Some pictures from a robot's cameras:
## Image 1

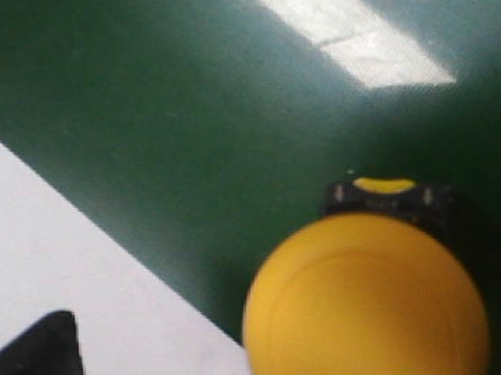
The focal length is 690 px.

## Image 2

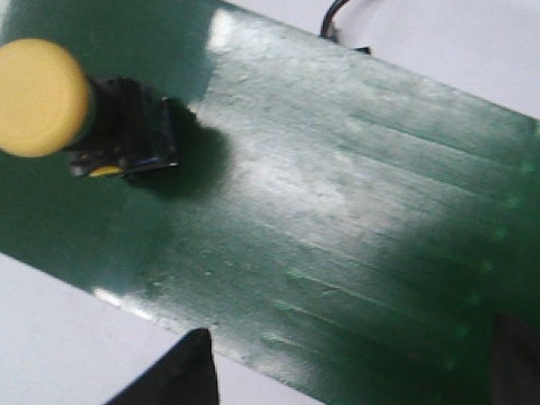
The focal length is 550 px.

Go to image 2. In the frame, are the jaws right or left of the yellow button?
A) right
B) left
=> A)
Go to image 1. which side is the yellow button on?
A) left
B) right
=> B)
